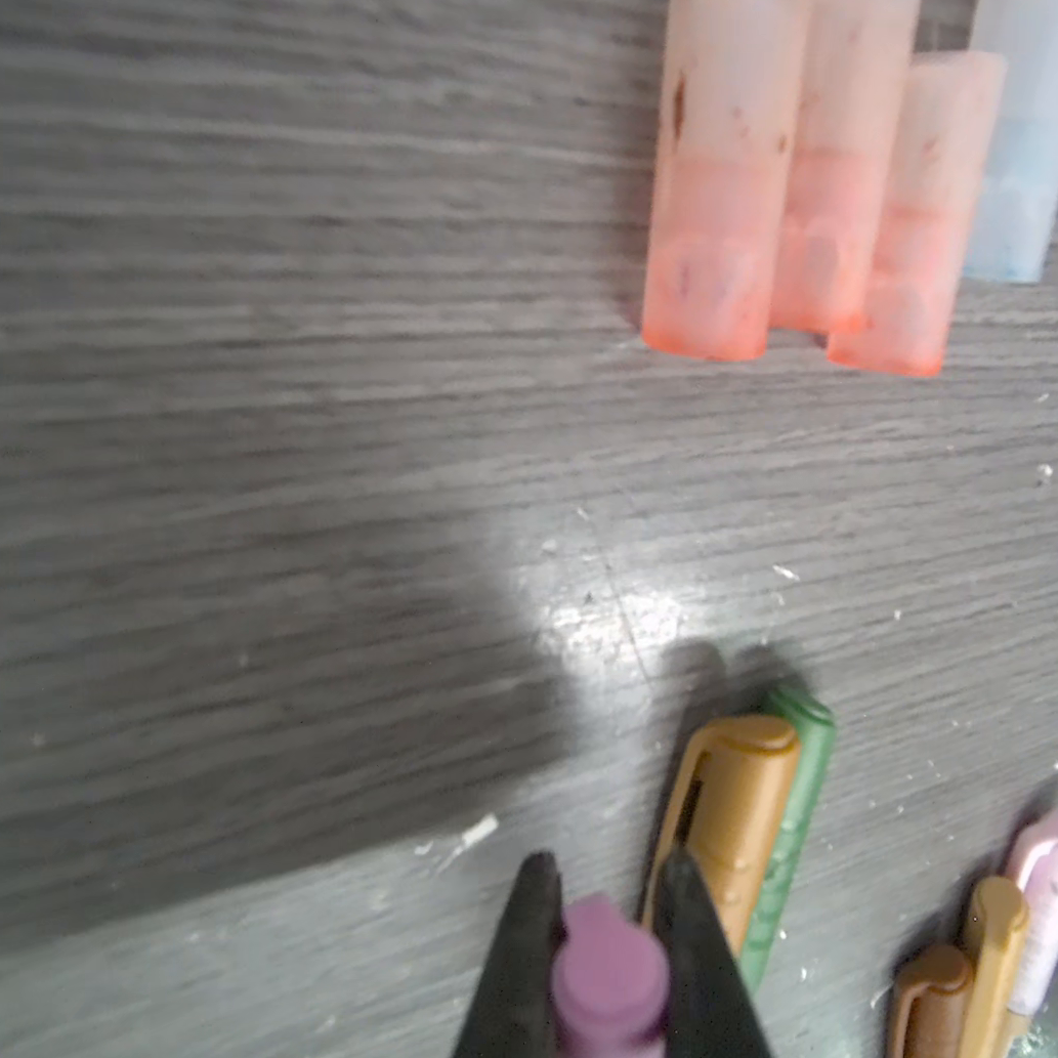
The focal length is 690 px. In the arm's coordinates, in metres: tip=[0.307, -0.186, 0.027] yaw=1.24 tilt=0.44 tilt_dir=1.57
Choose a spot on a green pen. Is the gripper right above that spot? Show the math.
Green pen: at (792, 704)
Spot straight below the gripper: (549, 815)
Gap right in the image ≈ 0.040 m
Gap up in the image ≈ 0.014 m
Image right, in the arm's axes = (cos(yaw), sin(yaw)) = (cos(1.24), sin(1.24)) = (0.325, 0.946)
Image up, in the arm's axes = (-sin(yaw), cos(yaw)) = (-0.946, 0.325)
Move = gap right × image right + gap up × image up = 0.040 × (0.325, 0.946) + 0.014 × (-0.946, 0.325) = (0.000, 0.042) m
Target = tip + move = (0.307, -0.186) + (0.000, 0.042) = (0.307, -0.144) m
Distance to move = √(0.000² + 0.042²) = 0.042 m
Lined up (within 0.02 m)? 0.042 ≥ 0.02, so no
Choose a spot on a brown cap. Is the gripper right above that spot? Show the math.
Brown cap: at (935, 981)
Spot straight below the gripper: (549, 815)
Gap right in the image ≈ 0.095 m
Gap up in the image ≈ -0.075 m
Image right, in the arm's axes = (cos(yaw), sin(yaw)) = (cos(1.24), sin(1.24)) = (0.325, 0.946)
Image up, in the arm's axes = (-sin(yaw), cos(yaw)) = (-0.946, 0.325)
Move = gap right × image right + gap up × image up = 0.095 × (0.325, 0.946) + (-0.075) × (-0.946, 0.325) = (0.102, 0.065) m
Target = tip + move = (0.307, -0.186) + (0.102, 0.065) = (0.409, -0.121) m
Distance to move = √(0.102² + 0.065²) = 0.121 m
Lined up (within 0.02 m)? 0.121 ≥ 0.02, so no
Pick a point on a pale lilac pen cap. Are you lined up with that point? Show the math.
Pale lilac pen cap: at (1051, 861)
Spot straight below the gripper: (549, 815)
Gap right in the image ≈ 0.126 m
Gap up in the image ≈ -0.052 m
Image right, in the arm's axes = (cos(yaw), sin(yaw)) = (cos(1.24), sin(1.24)) = (0.325, 0.946)
Image up, in the arm's axes = (-sin(yaw), cos(yaw)) = (-0.946, 0.325)
Move = gap right × image right + gap up × image up = 0.126 × (0.325, 0.946) + (-0.052) × (-0.946, 0.325) = (0.090, 0.102) m
Target = tip + move = (0.307, -0.186) + (0.090, 0.102) = (0.397, -0.084) m
Distance to move = √(0.090² + 0.102²) = 0.136 m
Lined up (within 0.02 m)? 0.136 ≥ 0.02, so no
